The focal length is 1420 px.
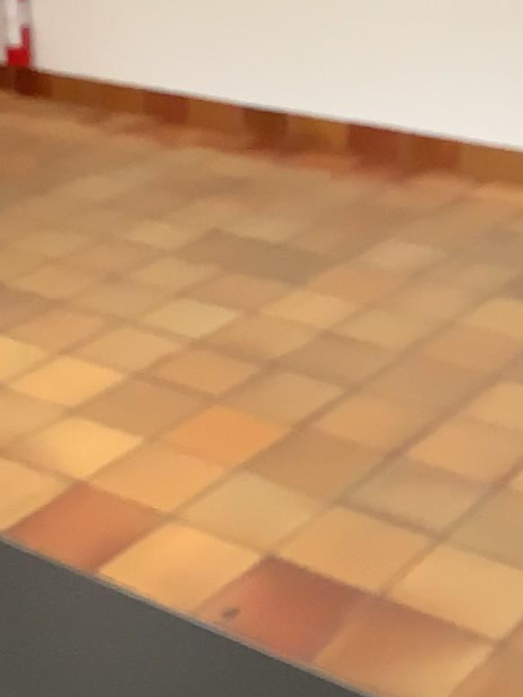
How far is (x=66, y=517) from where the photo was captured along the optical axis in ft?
9.50

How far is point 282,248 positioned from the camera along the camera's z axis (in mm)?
4341

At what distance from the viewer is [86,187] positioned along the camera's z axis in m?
4.86

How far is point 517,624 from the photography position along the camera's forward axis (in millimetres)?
2554

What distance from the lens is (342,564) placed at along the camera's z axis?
2739mm

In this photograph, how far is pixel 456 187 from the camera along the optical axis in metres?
4.88

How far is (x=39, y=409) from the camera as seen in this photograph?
3335 mm

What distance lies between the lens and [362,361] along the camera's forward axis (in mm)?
3585

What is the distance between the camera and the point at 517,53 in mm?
4847
